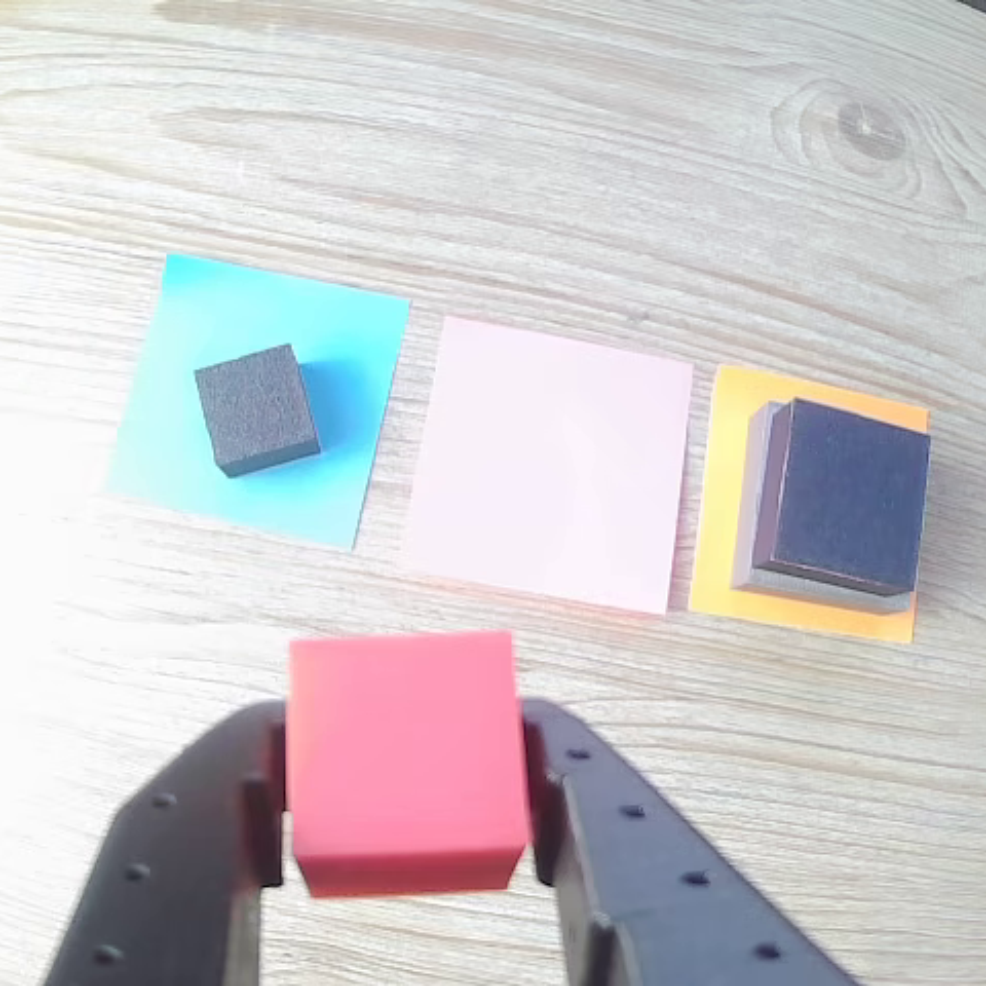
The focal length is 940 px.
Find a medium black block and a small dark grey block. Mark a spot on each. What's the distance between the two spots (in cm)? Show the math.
Medium black block: at (845, 494), depth ≈ 30.6 cm
Small dark grey block: at (257, 407), depth ≈ 34.6 cm
Offset across the image ≈ 21.5 cm
Depth offset = 34.6 - 30.6 = 4.0 cm
Distance = √(offset across the image² + depth offset²) = √(21.5² + 4.0²) = 21.9 cm
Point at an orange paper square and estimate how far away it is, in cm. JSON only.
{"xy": [711, 494], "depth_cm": 35.8}
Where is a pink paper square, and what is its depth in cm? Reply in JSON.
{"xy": [547, 463], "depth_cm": 36.2}
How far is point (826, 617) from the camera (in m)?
0.347
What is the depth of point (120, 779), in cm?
33.8
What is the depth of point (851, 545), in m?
0.302
